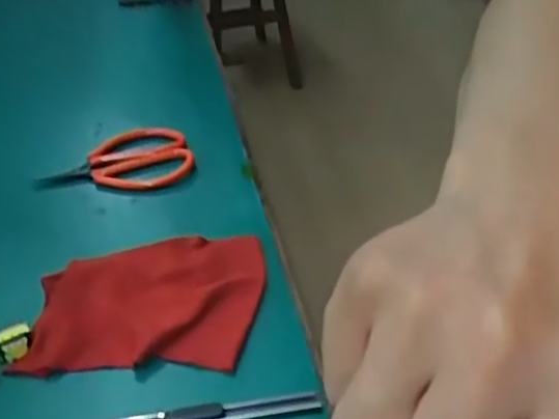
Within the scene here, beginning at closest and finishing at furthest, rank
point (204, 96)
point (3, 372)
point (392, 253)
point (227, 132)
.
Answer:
point (392, 253) → point (3, 372) → point (227, 132) → point (204, 96)

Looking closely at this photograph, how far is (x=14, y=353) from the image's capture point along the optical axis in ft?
1.274

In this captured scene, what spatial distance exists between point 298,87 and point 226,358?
1.812 m

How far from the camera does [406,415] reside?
0.170 meters

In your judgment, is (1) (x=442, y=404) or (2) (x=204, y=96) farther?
(2) (x=204, y=96)

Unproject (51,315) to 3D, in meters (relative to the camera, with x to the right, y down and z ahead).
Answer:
(-0.131, 0.061, 0.405)

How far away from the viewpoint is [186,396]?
382 millimetres

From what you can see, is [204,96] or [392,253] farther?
[204,96]

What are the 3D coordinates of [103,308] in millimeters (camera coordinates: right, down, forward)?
(-101, 57, 405)

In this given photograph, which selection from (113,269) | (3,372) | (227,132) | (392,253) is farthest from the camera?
(227,132)

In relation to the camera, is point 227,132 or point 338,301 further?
point 227,132

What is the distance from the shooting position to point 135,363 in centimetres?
38.5

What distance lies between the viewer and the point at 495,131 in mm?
224

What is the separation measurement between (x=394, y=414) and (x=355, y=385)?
0.043ft

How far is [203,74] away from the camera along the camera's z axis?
2.128ft

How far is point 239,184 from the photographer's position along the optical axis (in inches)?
20.06

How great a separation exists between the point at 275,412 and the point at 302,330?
0.064 metres

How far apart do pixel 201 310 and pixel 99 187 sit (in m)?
0.152

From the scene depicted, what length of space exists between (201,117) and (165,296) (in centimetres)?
19.9

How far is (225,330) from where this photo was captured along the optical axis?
40.2cm

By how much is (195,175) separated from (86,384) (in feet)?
0.619

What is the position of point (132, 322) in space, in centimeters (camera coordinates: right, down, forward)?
(-8.4, 6.5, 40.2)

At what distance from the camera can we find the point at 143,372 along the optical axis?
38.5 cm
